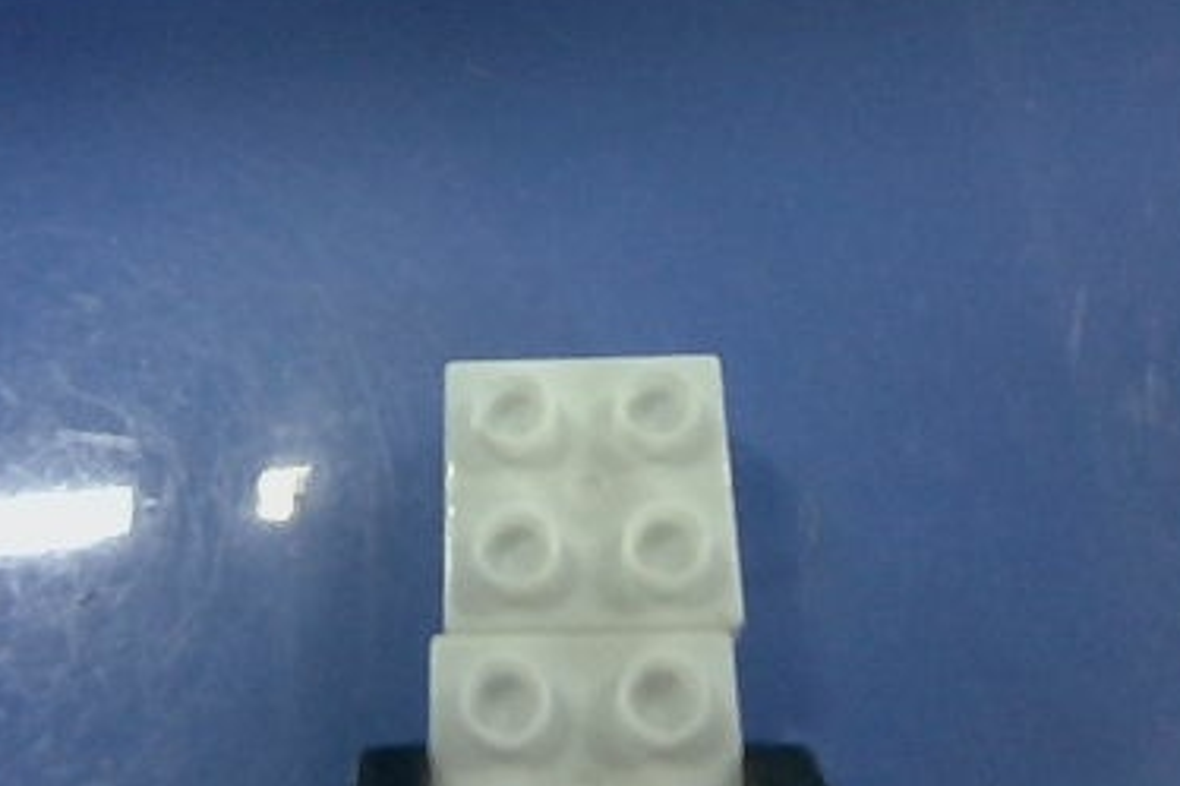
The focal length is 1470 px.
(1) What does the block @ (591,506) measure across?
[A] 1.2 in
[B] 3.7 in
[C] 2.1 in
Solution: [A]
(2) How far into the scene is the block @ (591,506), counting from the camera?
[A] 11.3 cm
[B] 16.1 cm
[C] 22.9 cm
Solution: [B]
